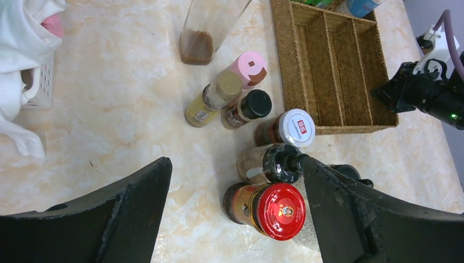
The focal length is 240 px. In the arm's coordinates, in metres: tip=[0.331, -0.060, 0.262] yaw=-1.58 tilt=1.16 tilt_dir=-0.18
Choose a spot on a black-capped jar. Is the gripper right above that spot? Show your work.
Black-capped jar: pixel (251, 108)
Where the gripper would land: (176, 180)
Offset right in the picture: about 0.079 m
Offset up in the picture: about 0.095 m
Picture right, in the arm's axes = (cos(yaw), sin(yaw)) = (cos(-1.58), sin(-1.58)) = (-0.009, -1.000)
Picture up, in the arm's axes = (-sin(yaw), cos(yaw)) = (1.000, -0.009)
Move = offset right * picture right + offset up * picture up = 0.079 * (-0.009, -1.000) + 0.095 * (1.000, -0.009) = (0.094, -0.080) m
Goal = tip + move = (0.331, -0.060) + (0.094, -0.080) = (0.425, -0.140) m
Length of the move = sqrt(0.094^2 + (-0.080)^2) = 0.123 m
Lined up (within 0.02 m)? 0.123 >= 0.02, so no
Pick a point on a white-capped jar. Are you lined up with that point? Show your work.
White-capped jar: pixel (289, 129)
Where the gripper would land: (176, 180)
Offset right in the picture: about 0.144 m
Offset up in the picture: about 0.074 m
Picture right, in the arm's axes = (cos(yaw), sin(yaw)) = (cos(-1.58), sin(-1.58)) = (-0.009, -1.000)
Picture up, in the arm's axes = (-sin(yaw), cos(yaw)) = (1.000, -0.009)
Move = offset right * picture right + offset up * picture up = 0.144 * (-0.009, -1.000) + 0.074 * (1.000, -0.009) = (0.073, -0.145) m
Goal = tip + move = (0.331, -0.060) + (0.073, -0.145) = (0.404, -0.205) m
Length of the move = sqrt(0.073^2 + (-0.145)^2) = 0.162 m
Lined up (within 0.02 m)? 0.162 >= 0.02, so no
